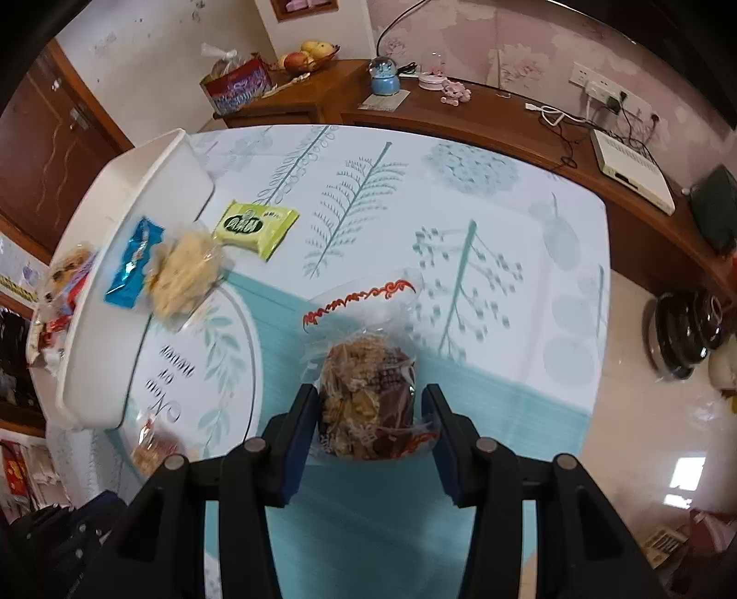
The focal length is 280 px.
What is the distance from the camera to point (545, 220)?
0.607 feet

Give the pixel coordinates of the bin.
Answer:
(98, 338)

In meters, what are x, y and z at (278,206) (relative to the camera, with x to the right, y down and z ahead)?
(-0.081, -0.099, 0.229)

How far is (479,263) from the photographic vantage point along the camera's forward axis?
182 millimetres

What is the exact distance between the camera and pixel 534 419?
143 mm

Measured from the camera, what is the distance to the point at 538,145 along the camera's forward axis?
588 mm

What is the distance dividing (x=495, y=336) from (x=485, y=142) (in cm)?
72.9

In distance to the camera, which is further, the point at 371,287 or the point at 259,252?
the point at 259,252

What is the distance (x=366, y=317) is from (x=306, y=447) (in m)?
0.062

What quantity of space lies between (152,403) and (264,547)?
0.738 feet

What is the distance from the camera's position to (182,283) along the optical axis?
18.6 centimetres

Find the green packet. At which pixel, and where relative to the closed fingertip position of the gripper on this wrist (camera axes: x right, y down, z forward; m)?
(256, 226), offset (-0.091, -0.108, 0.075)

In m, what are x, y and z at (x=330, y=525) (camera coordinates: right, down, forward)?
(-0.024, 0.131, 0.140)

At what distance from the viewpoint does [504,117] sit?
64.3 cm

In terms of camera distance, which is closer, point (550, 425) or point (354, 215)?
point (550, 425)

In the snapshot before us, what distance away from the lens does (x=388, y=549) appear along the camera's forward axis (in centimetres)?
12.9

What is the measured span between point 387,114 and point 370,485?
911mm

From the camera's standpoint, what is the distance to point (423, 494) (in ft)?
0.458

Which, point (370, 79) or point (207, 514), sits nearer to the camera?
point (207, 514)

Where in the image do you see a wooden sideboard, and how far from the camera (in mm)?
(461, 106), 680 mm
